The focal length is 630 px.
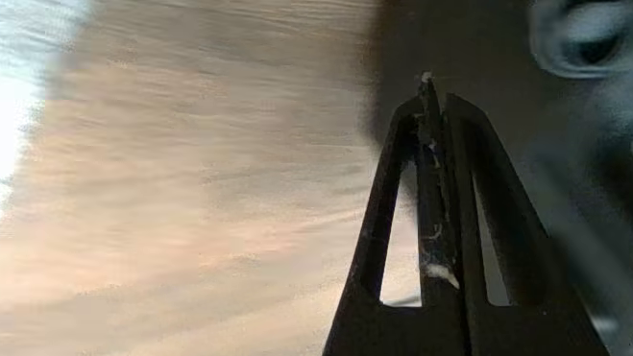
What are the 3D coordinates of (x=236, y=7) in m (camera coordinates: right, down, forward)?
(-0.044, -0.094, 0.341)

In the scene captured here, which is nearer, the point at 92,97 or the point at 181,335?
the point at 92,97

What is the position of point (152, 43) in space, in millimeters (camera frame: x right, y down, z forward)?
(-85, -70, 329)

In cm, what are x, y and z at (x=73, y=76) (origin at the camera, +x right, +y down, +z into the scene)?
(-11.9, -5.0, 31.5)

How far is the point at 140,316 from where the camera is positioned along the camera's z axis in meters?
0.586

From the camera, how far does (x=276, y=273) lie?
70.7 cm

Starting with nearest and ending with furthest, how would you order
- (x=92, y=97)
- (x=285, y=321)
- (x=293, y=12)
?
(x=92, y=97), (x=293, y=12), (x=285, y=321)

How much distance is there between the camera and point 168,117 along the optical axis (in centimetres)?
38.2

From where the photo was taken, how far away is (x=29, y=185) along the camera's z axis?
360mm

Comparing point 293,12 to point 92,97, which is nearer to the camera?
point 92,97

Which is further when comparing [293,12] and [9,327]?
[9,327]

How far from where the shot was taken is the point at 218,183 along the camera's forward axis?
477mm

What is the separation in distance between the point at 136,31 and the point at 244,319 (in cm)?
51.5

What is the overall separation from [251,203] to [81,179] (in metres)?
0.173

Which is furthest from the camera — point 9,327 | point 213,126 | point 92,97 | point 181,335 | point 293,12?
point 181,335

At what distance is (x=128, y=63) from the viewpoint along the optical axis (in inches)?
12.98

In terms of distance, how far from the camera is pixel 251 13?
351 mm

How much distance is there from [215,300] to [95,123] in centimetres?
35.3

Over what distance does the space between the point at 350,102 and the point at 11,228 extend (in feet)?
0.810

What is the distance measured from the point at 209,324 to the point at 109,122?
0.405 metres

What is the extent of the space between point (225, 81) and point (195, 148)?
0.062 metres

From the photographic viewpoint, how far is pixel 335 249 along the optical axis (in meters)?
0.741

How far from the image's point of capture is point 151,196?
0.438m
